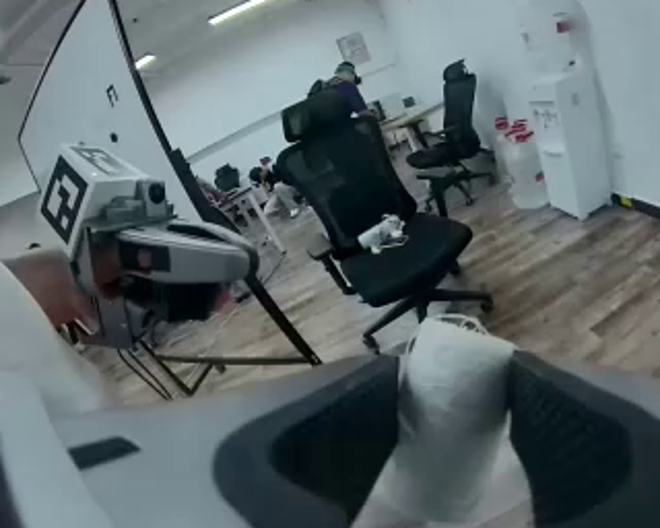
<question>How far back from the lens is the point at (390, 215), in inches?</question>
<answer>That's 53.7 inches.</answer>
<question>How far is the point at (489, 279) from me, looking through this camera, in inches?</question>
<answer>That's 52.2 inches.</answer>
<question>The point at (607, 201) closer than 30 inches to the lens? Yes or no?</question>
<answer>No.</answer>
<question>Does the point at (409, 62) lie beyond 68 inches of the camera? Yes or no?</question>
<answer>Yes.</answer>
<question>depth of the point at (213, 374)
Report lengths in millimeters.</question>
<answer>1908 millimeters or so.</answer>
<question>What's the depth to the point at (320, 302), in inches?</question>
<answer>About 76.9 inches.</answer>
